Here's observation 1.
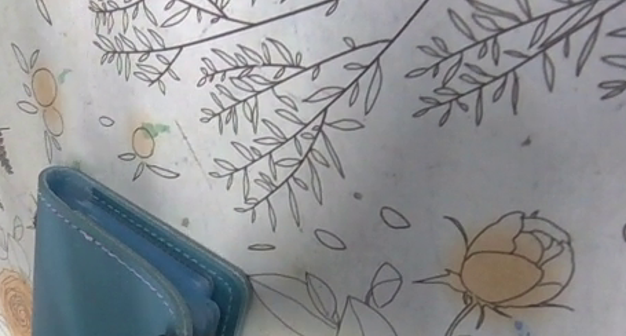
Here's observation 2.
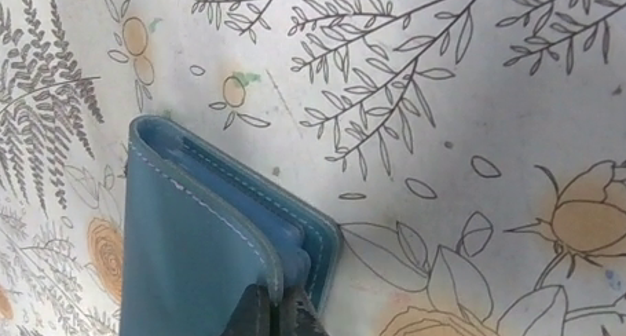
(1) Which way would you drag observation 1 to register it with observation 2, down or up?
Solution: up
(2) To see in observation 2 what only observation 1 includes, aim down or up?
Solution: up
